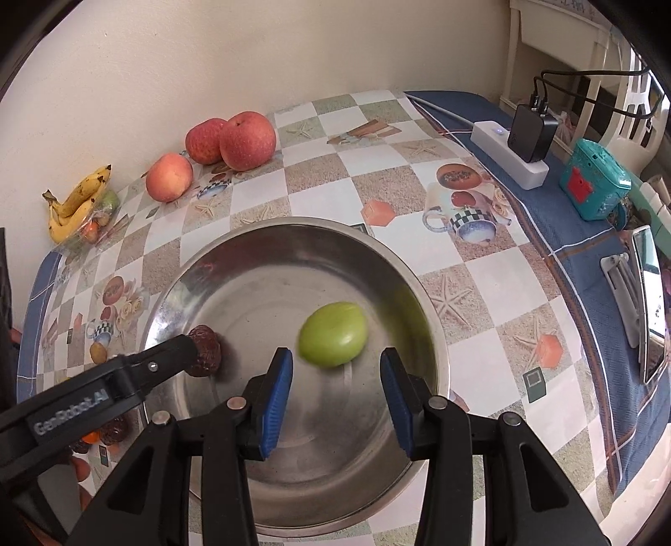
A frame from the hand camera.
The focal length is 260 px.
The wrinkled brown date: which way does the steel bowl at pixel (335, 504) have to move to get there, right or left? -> left
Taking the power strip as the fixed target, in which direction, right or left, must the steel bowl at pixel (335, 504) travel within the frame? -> right
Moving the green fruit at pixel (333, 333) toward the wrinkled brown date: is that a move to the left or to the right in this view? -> left
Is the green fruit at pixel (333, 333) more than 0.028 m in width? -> yep
